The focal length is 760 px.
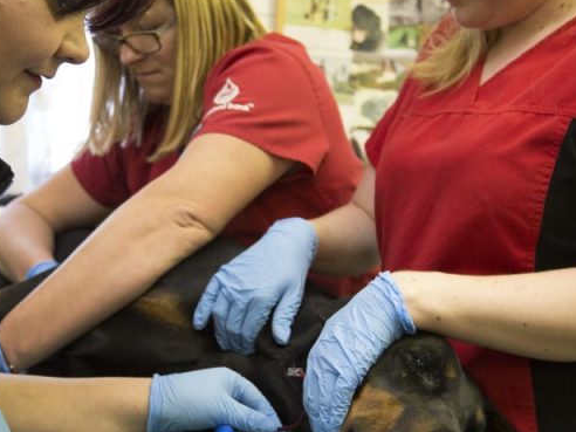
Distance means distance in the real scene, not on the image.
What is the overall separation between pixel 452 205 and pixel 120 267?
0.58 m

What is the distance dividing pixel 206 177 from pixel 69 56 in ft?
1.96

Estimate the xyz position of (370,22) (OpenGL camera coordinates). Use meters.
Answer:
(0.31, 0.73, -2.93)

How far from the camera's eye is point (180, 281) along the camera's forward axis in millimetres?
1429

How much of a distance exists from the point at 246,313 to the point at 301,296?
13 cm

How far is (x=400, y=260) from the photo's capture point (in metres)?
1.31

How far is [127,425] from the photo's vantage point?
1075mm

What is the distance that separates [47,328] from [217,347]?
1.02ft

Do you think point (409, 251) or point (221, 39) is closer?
point (409, 251)

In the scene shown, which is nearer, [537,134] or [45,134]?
[537,134]

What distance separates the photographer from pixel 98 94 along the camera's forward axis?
1879mm

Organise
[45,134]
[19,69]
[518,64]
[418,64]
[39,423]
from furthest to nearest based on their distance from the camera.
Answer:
[45,134] → [418,64] → [518,64] → [39,423] → [19,69]

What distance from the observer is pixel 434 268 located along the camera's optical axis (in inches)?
48.1

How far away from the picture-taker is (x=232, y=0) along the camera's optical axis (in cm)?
170

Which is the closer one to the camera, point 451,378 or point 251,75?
point 451,378

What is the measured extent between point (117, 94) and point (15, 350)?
773 millimetres

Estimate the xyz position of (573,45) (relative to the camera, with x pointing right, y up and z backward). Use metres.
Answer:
(0.42, 0.25, -1.16)

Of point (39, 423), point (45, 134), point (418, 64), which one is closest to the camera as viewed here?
point (39, 423)

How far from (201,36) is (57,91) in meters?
1.26

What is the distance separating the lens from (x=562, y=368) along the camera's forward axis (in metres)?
1.10

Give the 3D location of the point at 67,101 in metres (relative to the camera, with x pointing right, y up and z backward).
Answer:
(-0.81, 0.42, -2.75)

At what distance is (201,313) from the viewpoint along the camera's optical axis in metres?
1.37

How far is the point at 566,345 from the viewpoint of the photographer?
40.9 inches
